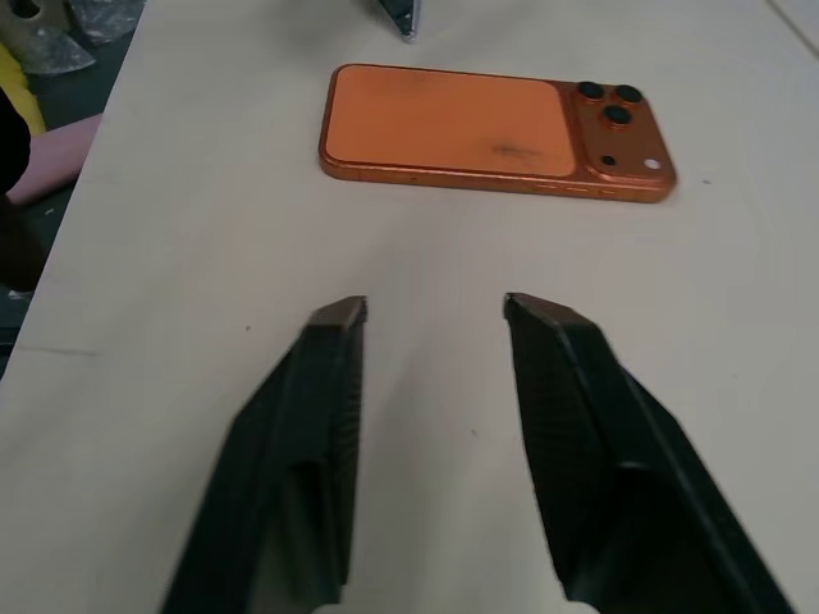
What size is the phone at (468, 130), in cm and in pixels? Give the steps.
Physical span ~ 15.0 cm
Edge pixels: (324, 119), (664, 145)
Span in pixels = sqrt((664 - 324)**2 + (145 - 119)**2) = 341 px
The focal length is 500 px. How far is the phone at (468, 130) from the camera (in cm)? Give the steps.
Depth = focal length * physical span / span in pixels = 500 * 15.0 / 341 = 22.0 cm
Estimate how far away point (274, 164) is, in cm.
21.1
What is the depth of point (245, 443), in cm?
6.2
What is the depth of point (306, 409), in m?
0.063
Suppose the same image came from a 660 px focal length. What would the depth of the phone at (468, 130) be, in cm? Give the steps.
Depth = focal length * physical span / span in pixels = 660 * 15.0 / 341 = 29.0 cm
